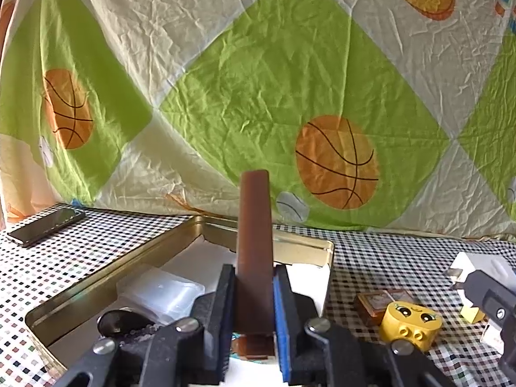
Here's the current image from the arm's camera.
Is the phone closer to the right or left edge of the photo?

left

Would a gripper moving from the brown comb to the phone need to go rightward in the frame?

no

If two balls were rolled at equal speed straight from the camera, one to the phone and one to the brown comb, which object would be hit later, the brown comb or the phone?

the phone

